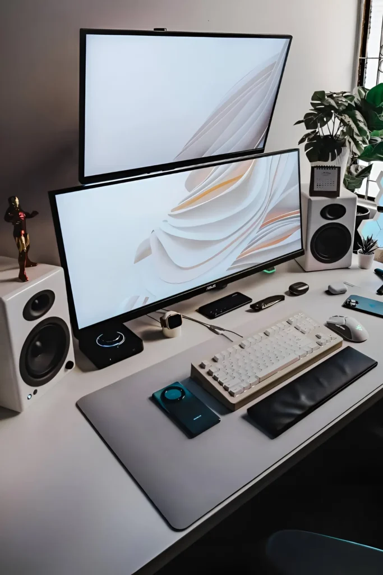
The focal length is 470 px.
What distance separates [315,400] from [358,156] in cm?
113

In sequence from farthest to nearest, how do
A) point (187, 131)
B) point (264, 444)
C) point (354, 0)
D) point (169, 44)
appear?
1. point (354, 0)
2. point (187, 131)
3. point (169, 44)
4. point (264, 444)

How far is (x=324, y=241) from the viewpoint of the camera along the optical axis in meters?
1.55

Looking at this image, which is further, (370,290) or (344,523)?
(370,290)

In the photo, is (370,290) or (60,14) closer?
(60,14)

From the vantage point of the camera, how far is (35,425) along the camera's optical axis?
942 millimetres

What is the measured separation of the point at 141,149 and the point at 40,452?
77cm

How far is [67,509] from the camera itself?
29.9 inches

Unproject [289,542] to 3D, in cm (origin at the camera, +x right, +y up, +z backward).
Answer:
(17, -45, -83)

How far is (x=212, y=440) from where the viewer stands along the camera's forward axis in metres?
0.89

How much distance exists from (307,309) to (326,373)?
0.31 meters

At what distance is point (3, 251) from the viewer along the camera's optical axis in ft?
4.01

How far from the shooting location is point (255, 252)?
1413 millimetres

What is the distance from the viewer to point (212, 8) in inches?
57.2

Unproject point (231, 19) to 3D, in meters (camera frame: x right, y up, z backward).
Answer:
(0.13, 0.86, -1.51)

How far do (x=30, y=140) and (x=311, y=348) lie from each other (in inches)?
34.4

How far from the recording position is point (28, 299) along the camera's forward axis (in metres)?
0.93

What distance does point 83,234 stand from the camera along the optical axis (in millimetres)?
1038

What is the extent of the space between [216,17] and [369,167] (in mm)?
768

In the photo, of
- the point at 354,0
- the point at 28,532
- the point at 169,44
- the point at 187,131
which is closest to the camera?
the point at 28,532

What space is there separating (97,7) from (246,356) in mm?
968

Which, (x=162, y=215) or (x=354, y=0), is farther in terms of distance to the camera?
(x=354, y=0)

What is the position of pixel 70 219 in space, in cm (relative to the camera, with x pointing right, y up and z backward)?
(-26, 15, -101)
